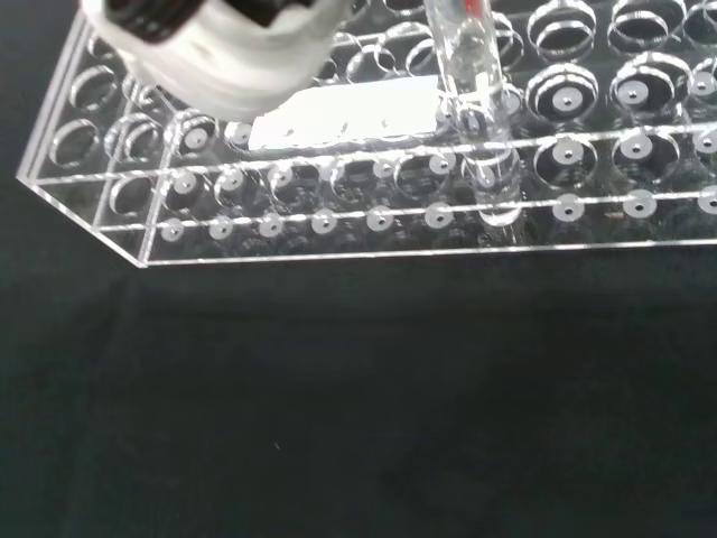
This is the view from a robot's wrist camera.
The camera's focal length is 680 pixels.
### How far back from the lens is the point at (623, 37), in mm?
It's 211 mm away.

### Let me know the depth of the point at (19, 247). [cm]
32.3 cm or so.

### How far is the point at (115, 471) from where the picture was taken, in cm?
25.9 cm or so.

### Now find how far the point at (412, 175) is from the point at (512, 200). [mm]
38 mm

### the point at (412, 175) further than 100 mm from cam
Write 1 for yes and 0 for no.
1

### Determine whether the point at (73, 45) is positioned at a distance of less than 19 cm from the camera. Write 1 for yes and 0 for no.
0

